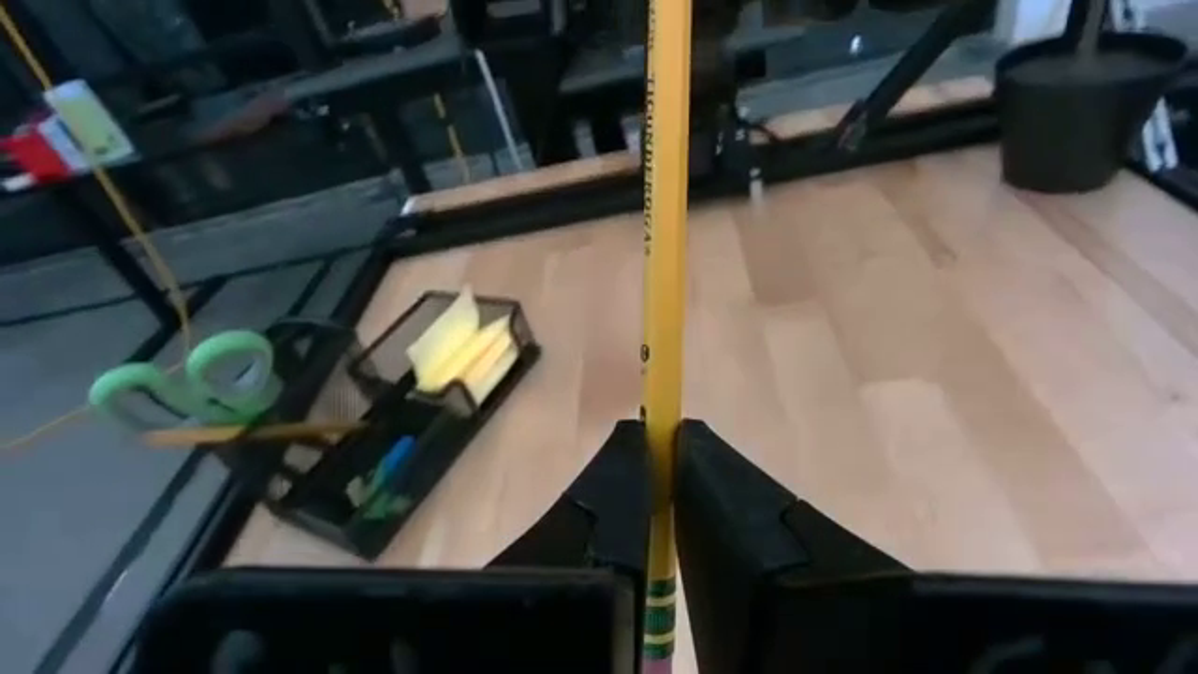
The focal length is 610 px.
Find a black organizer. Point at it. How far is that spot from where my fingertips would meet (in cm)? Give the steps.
Where the fingertips would meet: pixel (660, 449), depth: about 11.0 cm
Black organizer: pixel (347, 382), depth: about 42.0 cm
Forward = object depth - fingertip depth = 42.0 - 11.0 = 31.0 cm
Right of the fingertips: about -18.9 cm
Down from the fingertips: about 0.9 cm
Straight-line distance = sqrt(forward^2 + right^2 + down^2) = sqrt(31.0^2 + (-18.9)^2 + 0.9^2) = 36.3 cm
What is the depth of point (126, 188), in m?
2.039
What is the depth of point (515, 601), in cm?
3.5
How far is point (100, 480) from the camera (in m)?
1.902
